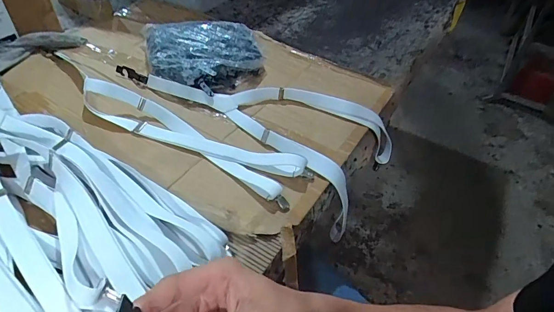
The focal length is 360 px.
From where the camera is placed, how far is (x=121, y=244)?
0.419 m

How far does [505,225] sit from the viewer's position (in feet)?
5.202

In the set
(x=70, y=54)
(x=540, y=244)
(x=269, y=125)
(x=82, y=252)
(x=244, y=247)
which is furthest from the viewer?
(x=540, y=244)

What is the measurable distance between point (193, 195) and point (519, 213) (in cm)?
166.1

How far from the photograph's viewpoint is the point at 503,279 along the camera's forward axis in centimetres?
140.1

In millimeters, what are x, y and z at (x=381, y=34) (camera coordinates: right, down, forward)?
(321, -373, 1100)

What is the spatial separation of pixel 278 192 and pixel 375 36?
2.423 ft

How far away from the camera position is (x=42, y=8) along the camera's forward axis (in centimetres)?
82.0

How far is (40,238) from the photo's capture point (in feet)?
1.468

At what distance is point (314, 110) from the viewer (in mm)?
733

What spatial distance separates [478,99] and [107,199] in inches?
95.32

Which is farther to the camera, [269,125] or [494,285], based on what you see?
[494,285]

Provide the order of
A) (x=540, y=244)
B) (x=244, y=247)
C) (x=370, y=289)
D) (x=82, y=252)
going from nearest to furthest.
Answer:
(x=82, y=252), (x=244, y=247), (x=370, y=289), (x=540, y=244)

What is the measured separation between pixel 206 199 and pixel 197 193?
0.069 feet

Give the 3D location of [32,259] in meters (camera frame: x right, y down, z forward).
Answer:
(-0.289, 0.122, 0.423)

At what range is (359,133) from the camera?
0.701 meters

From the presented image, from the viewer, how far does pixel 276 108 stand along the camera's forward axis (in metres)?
0.726

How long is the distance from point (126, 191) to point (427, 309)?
0.399 meters

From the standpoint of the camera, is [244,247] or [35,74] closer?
[244,247]

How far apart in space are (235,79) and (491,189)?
1544 millimetres

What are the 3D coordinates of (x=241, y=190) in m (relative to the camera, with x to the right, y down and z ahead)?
(-0.056, 0.055, 0.566)

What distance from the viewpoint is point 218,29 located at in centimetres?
77.5

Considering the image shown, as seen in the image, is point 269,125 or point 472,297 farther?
point 472,297
